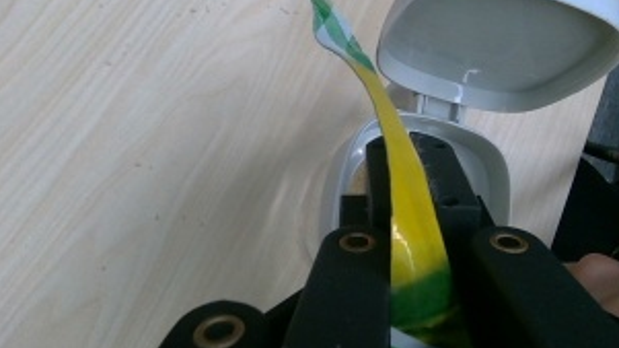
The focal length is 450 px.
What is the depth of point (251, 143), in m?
0.27
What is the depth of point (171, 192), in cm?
25.6
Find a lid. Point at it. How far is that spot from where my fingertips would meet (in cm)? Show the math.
Where the fingertips would meet: at (404, 171), depth ≈ 11.4 cm
Lid: at (502, 33), depth ≈ 15.0 cm
Ahead = object depth − fingertip depth = 15.0 − 11.4 = 3.6 cm
Right of the fingertips ≈ 3.6 cm
Down from the fingertips ≈ -4.4 cm
Straight-line distance = √(ahead² + right² + down²) = √(3.6² + 3.6² + (-4.4)²) = 6.7 cm
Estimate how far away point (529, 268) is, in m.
0.07
